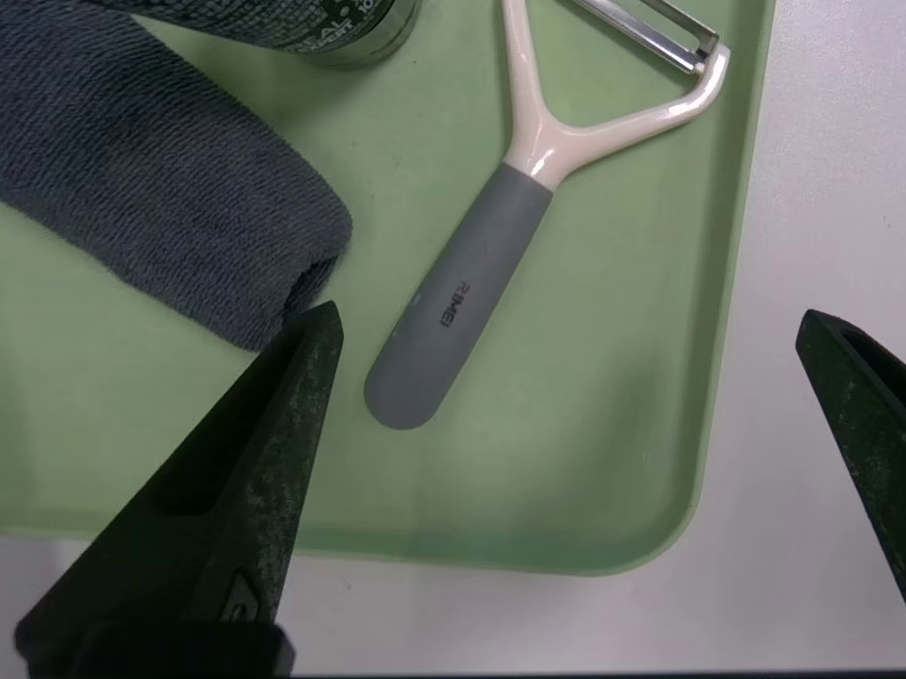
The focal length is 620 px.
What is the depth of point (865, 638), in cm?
22.2
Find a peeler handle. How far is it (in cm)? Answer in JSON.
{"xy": [472, 294], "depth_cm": 17.3}
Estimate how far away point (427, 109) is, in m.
0.179
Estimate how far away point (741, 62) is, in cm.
17.3
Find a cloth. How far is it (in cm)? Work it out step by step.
Pixel: (129, 180)
Opposite edges: (61, 237), (177, 55)
Size in the image = √((177 − 61)² + (237 − 55)²) = 216 px
Physical size ≈ 5.4 cm
Depth = focal length × physical size ÷ size in the image = 620 × 5.4 ÷ 216 = 15.5 cm
